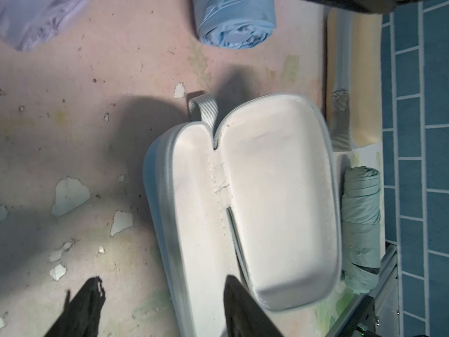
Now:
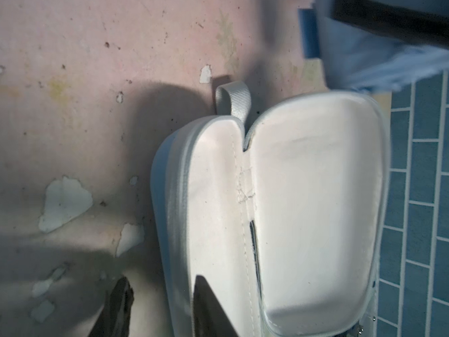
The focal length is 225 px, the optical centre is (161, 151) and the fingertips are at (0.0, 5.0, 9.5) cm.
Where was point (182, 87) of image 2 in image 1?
[158, 103]
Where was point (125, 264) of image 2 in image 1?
[118, 242]
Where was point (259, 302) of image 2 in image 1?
[242, 278]
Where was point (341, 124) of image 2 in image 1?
[291, 119]
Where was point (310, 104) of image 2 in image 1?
[263, 105]
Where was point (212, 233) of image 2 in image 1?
[195, 219]
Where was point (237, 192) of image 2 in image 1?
[213, 184]
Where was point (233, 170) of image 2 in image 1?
[207, 166]
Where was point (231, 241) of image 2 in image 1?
[212, 226]
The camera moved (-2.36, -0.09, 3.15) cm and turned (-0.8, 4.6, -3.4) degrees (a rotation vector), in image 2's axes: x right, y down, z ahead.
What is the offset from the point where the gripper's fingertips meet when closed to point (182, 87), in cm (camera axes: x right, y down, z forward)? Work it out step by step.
In image 1: (158, 103)
Lens distortion: small
With the camera's turn undone = (158, 103) rotated by (0.8, -4.6, 3.4) degrees = (143, 99)
Parallax in x = 143 - 182 = -39 px
Pixels from centre = 143 - 161 = -18 px
Depth = (focal length * move right - pixels from centre * move ahead) / parallax = (225 * (-2.36) - (-18) * 3.15) / (-39) = (-531 - (-56.7)) / (-39) = -474.3 / (-39) = 12.2 cm
Right of the camera ~ 1.1 cm
Down from the camera ~ -3.2 cm
From the fingertips = (right, down, depth) - fingertips = (1.1, -3.2, 12.2) - (0.0, 5.0, 9.5) = (1.1, -8.2, 2.7) cm
Is that point where the fingertips would close? no
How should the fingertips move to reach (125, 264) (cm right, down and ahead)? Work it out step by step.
In image 1: (118, 242)
Lens distortion: small
With the camera's turn undone = (118, 242) rotated by (0.8, -4.6, 3.4) degrees = (94, 237)
Parallax in x = 94 - 125 = -31 px
Pixels from centre = 94 - 161 = -67 px
Depth = (focal length * move right - pixels from centre * move ahead) / parallax = (225 * (-2.36) - (-67) * 3.15) / (-31) = (-531 - (-211.05)) / (-31) = -319.95 / (-31) = 10.3 cm
Right of the camera ~ -1.6 cm
Down from the camera ~ 4.8 cm
From the fingertips = (right, down, depth) - fingertips = (-1.6, 4.8, 10.3) - (0.0, 5.0, 9.5) = (-1.6, -0.2, 0.8) cm
Is that point where the fingertips would close? maybe
